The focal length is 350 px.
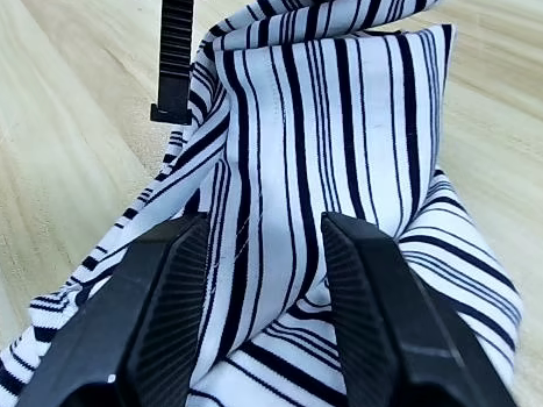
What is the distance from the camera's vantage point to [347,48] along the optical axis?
11.3 centimetres

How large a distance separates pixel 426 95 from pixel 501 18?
0.16 m

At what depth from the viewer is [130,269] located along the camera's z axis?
0.224 feet

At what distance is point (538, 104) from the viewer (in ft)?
0.56

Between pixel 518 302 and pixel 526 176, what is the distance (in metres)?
0.06

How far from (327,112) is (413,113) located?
3.0 cm

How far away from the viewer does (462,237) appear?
0.12m

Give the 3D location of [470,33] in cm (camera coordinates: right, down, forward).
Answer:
(12.1, -10.4, 21.4)

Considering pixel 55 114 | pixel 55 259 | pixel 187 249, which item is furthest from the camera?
pixel 55 114

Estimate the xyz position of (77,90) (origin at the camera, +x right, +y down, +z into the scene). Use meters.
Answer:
(-0.137, -0.080, 0.249)

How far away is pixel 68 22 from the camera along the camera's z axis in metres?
0.33

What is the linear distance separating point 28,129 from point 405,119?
0.23 metres

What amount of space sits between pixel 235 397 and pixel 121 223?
99mm

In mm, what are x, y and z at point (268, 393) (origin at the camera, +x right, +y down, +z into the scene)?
(-1, 53, 100)

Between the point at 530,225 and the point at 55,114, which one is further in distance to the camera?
the point at 55,114

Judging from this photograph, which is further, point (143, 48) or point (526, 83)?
point (143, 48)

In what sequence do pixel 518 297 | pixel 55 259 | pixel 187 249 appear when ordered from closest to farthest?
1. pixel 187 249
2. pixel 518 297
3. pixel 55 259

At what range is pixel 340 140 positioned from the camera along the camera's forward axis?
121mm

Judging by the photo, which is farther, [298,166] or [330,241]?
[298,166]

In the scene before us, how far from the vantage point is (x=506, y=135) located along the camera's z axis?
16.1 centimetres

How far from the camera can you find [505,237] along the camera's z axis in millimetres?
129

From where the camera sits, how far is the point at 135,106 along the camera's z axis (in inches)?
8.88
